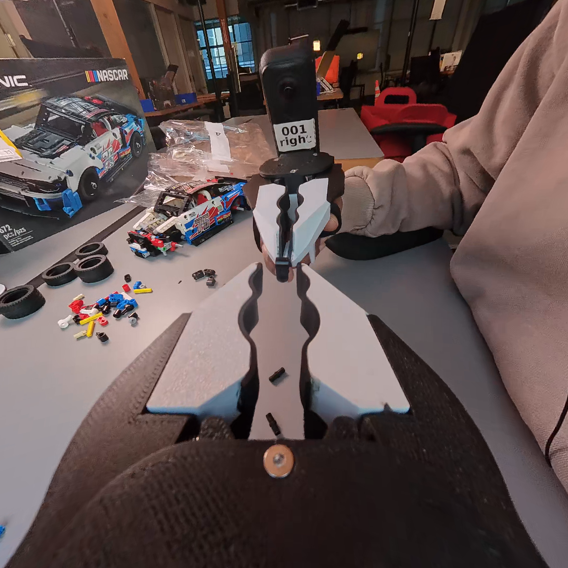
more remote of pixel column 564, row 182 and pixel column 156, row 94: pixel column 156, row 94
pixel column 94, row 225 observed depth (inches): 20
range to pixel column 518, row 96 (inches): 10
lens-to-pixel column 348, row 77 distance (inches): 136
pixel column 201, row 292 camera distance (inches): 13
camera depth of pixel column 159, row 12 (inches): 199
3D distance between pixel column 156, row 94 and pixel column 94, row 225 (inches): 117
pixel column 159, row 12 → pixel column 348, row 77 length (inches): 177
